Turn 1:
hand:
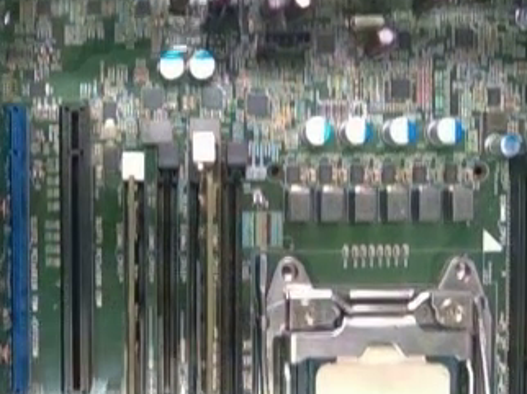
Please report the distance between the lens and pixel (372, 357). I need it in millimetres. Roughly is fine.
211 mm
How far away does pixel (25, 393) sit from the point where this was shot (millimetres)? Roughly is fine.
199 mm
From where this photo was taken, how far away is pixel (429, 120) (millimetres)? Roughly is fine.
218 mm
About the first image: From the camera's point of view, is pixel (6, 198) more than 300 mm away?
no
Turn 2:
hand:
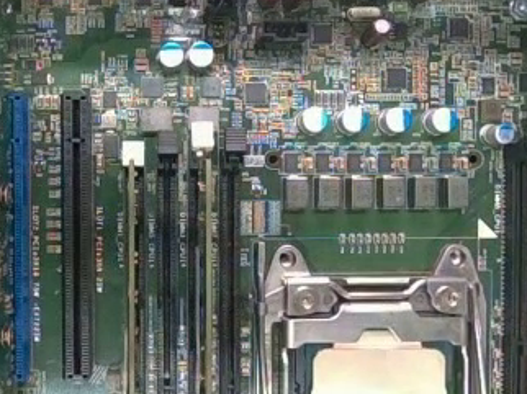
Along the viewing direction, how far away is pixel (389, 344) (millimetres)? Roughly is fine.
215 mm
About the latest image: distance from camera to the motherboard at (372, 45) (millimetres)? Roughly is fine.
215 mm
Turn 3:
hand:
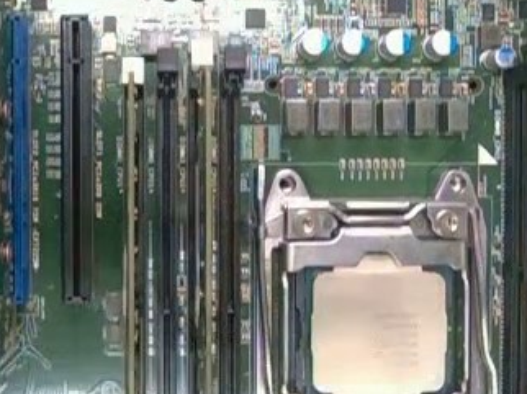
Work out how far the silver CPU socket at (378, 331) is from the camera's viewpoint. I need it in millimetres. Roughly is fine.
213 mm
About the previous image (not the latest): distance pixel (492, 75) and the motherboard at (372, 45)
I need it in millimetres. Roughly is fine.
42 mm
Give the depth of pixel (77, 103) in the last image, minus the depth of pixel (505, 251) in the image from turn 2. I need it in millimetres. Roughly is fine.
-30 mm
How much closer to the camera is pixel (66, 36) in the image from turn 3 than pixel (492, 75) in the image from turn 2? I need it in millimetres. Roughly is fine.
31 mm
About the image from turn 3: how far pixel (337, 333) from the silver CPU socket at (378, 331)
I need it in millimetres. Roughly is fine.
13 mm
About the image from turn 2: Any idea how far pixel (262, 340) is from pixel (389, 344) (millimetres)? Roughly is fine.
41 mm
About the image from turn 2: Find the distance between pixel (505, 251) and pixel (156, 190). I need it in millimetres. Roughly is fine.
116 mm
